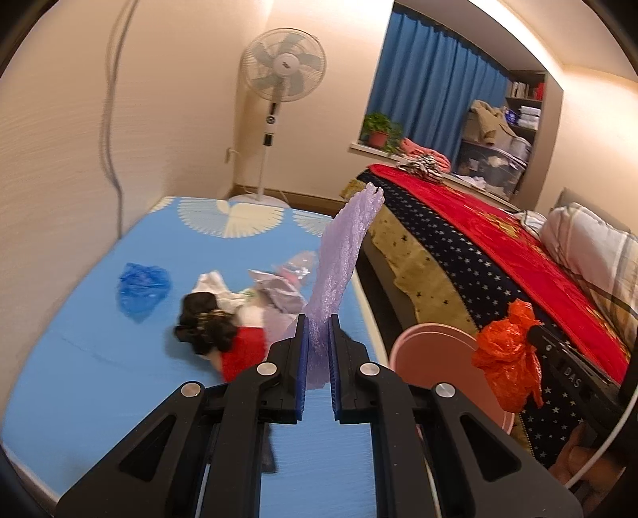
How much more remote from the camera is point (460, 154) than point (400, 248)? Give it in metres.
approximately 1.45 meters
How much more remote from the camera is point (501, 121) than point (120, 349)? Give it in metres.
approximately 1.52 meters
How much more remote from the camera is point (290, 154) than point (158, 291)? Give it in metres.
approximately 1.23 meters
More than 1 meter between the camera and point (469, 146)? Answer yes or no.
yes
